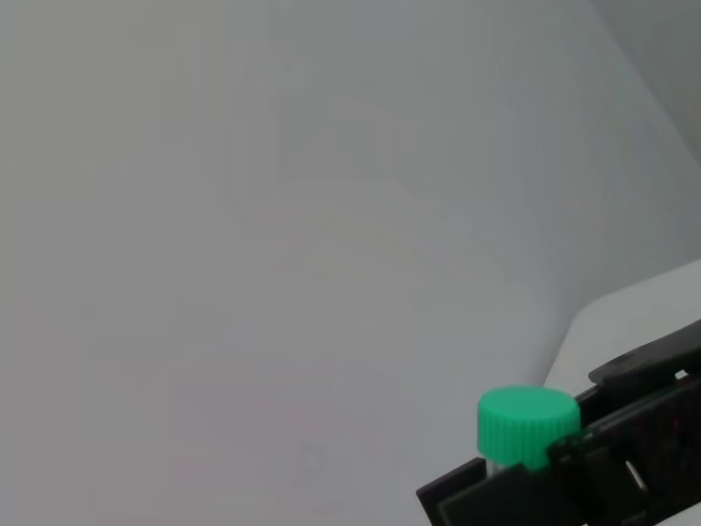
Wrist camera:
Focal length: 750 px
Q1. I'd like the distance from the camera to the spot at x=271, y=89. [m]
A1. 0.54

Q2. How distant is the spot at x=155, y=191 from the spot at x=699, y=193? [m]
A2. 0.80

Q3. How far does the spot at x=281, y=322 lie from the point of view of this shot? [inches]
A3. 19

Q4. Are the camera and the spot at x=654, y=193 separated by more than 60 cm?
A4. yes

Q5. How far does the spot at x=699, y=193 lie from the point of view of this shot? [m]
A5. 1.01

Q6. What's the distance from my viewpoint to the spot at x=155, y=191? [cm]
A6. 46

